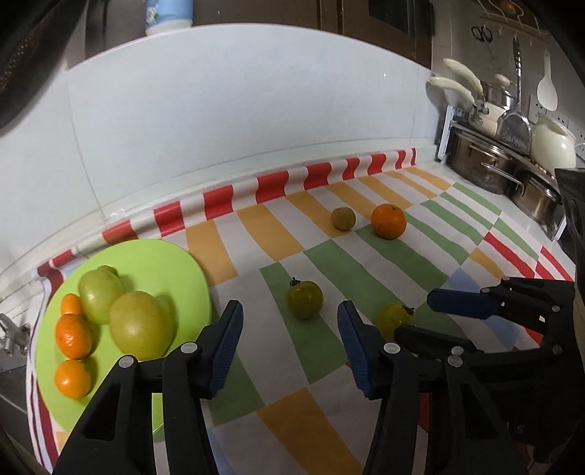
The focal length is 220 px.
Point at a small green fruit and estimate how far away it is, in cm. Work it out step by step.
Pixel: (343, 218)
Edge pixels: (330, 219), (356, 219)
Span in the image = 356 − 330 = 26 px
True span ≈ 3.0 cm
Distance = focal length × true span / span in the image = 220 × 3.0 / 26 = 25.4 cm
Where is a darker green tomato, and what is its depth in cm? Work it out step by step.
Pixel: (304, 299)
Edge pixels: (300, 319), (308, 280)
Span in the image = √((308 − 300)² + (319 − 280)²) = 40 px
True span ≈ 3.0 cm
Distance = focal length × true span / span in the image = 220 × 3.0 / 40 = 16.5 cm
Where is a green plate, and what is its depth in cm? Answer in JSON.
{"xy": [172, 270], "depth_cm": 18.9}
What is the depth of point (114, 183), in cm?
20.0
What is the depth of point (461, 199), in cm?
31.7
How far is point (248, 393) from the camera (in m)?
0.125
